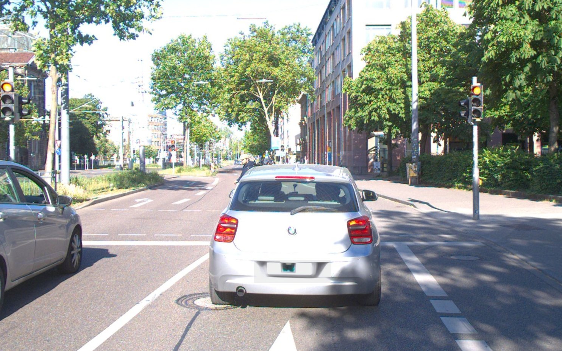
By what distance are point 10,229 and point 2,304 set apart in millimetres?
656

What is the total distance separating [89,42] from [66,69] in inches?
49.6

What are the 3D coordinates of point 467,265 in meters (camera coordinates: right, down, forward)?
(2.69, 1.24, 8.74)

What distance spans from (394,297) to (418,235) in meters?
6.79

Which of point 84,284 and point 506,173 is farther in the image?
point 506,173

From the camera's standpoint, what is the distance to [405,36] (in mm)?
37201

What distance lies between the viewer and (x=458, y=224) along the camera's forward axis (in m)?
14.6

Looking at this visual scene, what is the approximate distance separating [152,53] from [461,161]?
40.0 metres

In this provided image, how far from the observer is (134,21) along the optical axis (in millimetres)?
19334

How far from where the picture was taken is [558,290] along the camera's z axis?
704 centimetres

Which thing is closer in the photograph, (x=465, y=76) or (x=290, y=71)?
(x=465, y=76)

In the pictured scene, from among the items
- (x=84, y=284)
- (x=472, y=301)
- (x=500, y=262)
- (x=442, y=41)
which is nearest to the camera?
(x=472, y=301)

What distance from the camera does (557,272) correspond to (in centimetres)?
799

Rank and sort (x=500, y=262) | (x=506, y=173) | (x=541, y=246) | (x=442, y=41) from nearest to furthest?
(x=500, y=262)
(x=541, y=246)
(x=506, y=173)
(x=442, y=41)

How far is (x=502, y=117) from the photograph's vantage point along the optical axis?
49444 millimetres

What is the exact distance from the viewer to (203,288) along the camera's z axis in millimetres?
7123

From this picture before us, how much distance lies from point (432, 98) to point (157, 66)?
109ft

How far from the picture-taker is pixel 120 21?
19560 millimetres

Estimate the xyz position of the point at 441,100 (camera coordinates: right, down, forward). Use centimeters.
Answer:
(952, -425, 3592)

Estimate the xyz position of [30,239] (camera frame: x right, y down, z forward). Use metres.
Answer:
(-2.56, 0.63, 6.40)

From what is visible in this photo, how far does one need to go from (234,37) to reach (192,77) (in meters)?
20.2

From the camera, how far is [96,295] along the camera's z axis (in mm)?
6786

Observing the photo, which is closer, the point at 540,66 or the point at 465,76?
the point at 540,66
